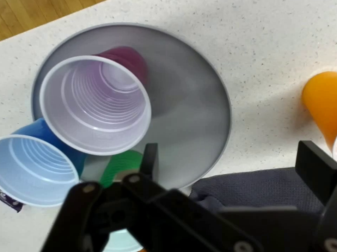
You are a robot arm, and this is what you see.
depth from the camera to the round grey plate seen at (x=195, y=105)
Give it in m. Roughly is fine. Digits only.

0.34

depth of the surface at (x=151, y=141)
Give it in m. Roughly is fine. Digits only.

0.38

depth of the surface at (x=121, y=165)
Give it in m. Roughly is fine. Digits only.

0.35

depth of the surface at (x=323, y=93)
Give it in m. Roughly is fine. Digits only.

0.28

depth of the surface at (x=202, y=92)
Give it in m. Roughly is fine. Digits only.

0.33

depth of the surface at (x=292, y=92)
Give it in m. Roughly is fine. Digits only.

0.33

